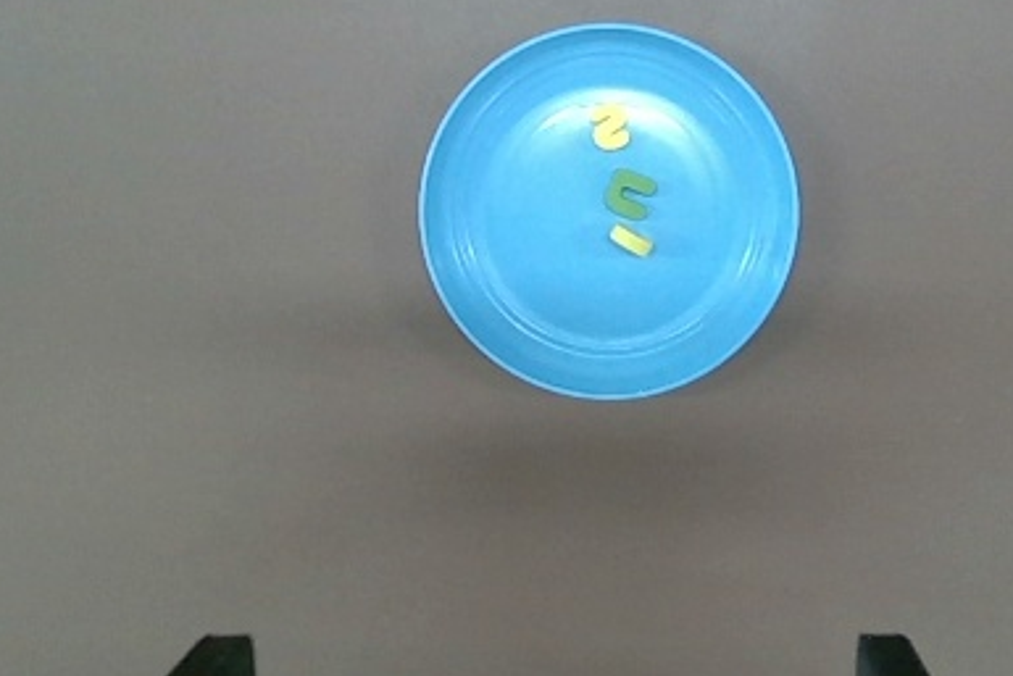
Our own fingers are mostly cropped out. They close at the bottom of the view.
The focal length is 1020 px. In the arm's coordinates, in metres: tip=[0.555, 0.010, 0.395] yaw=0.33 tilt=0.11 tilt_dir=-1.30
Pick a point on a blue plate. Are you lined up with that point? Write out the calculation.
Blue plate: at (606, 209)
Spot straight below the gripper: (608, 245)
Gap right in the picture ≈ -0.001 m
Gap up in the picture ≈ 0.019 m
Picture right, in the arm's axes = (cos(yaw), sin(yaw)) = (cos(0.33), sin(0.33)) = (0.946, 0.324)
Picture up, in the arm's axes = (-sin(yaw), cos(yaw)) = (-0.324, 0.946)
Move = gap right × picture right + gap up × picture up = -0.001 × (0.946, 0.324) + 0.019 × (-0.324, 0.946) = (-0.007, 0.018) m
New position = tip + move = (0.555, 0.010) + (-0.007, 0.018) = (0.548, 0.028) m
Length of the move = √((-0.007)² + 0.018²) = 0.019 m
Lined up (within 0.02 m)? 0.019 < 0.02, so yes
